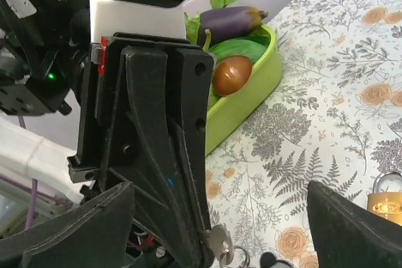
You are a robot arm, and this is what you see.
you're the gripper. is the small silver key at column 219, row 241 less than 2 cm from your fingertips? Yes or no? no
